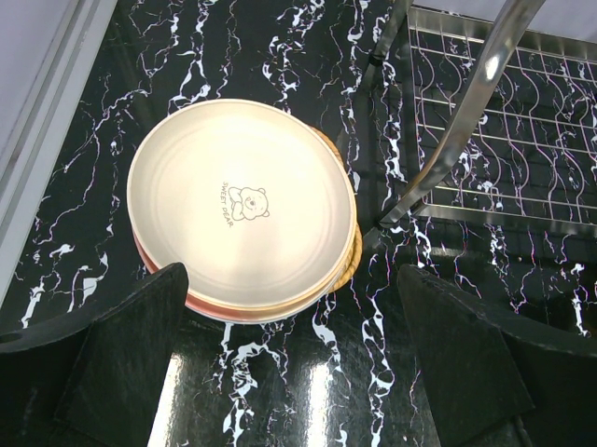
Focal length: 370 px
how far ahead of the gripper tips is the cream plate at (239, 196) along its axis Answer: 159 mm
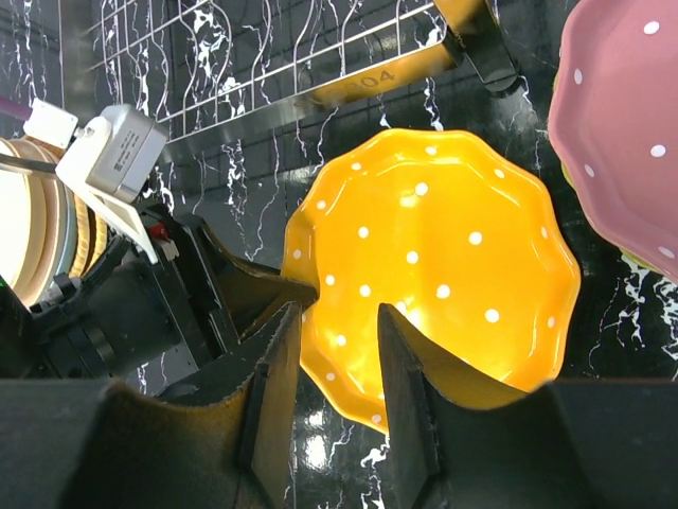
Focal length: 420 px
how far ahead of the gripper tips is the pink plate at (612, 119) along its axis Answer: 94 mm
